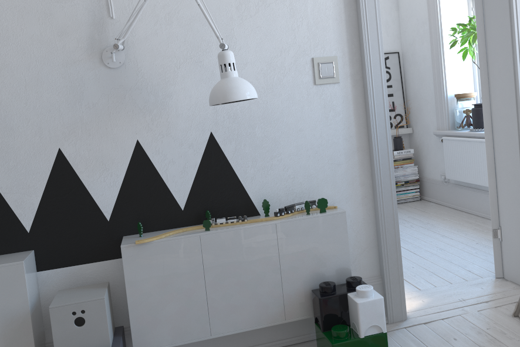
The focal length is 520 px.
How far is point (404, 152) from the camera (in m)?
5.481
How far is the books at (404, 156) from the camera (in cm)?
549.6
